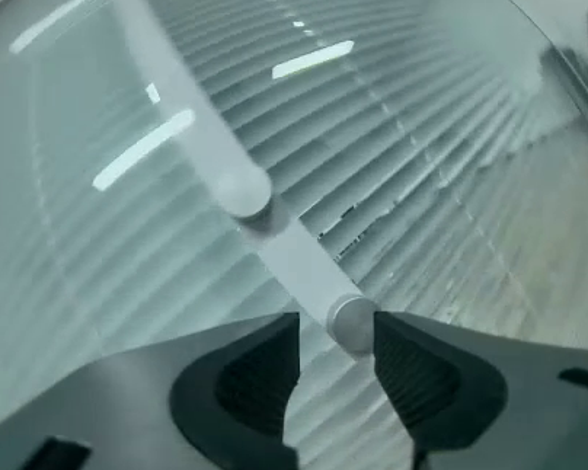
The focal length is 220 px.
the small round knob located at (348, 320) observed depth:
105 mm.
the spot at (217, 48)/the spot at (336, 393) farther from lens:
The spot at (217, 48).
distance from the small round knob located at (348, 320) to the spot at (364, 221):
87 mm.
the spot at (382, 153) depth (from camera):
176 mm.
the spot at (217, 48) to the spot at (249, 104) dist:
85 mm.
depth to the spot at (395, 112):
182 mm.
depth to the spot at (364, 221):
168 mm.
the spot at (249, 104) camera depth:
171 mm.
